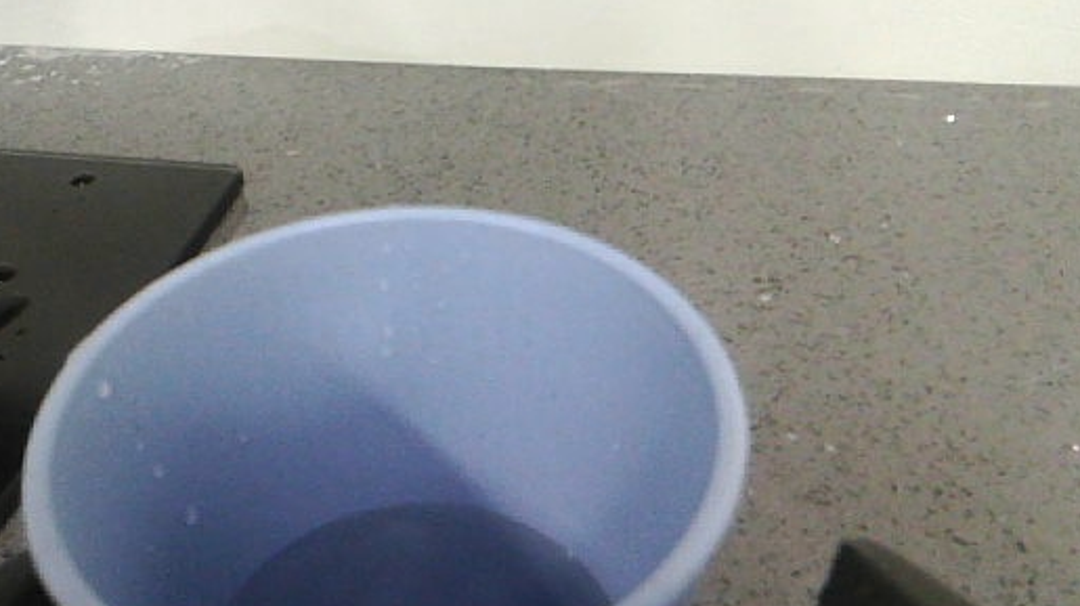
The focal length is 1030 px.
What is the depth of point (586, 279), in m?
0.117
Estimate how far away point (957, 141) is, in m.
0.366
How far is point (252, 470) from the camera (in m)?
0.130
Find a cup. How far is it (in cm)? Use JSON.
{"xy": [336, 365], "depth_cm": 13.1}
